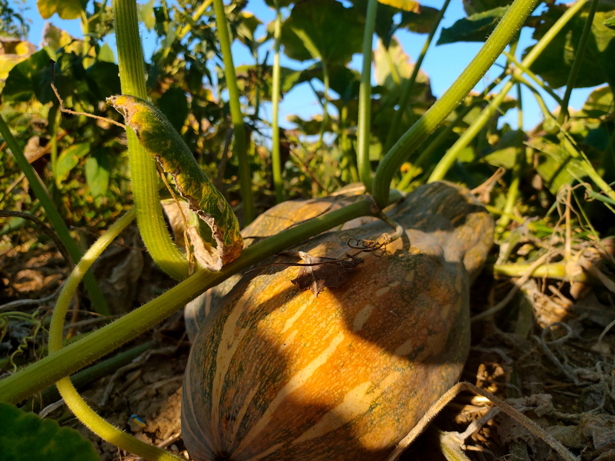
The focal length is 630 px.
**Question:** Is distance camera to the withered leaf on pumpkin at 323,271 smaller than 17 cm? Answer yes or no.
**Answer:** no

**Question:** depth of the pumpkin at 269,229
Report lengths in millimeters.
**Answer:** 507 mm from the camera.

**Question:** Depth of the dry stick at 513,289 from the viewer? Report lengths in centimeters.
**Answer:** 54.8 cm or so.

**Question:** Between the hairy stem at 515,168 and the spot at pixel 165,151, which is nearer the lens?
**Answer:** The spot at pixel 165,151, it seems.

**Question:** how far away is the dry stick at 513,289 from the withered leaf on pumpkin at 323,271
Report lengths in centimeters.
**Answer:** Best guess: 23.2 cm.

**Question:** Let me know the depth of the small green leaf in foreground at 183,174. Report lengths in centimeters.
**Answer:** Looks like 34.4 cm.

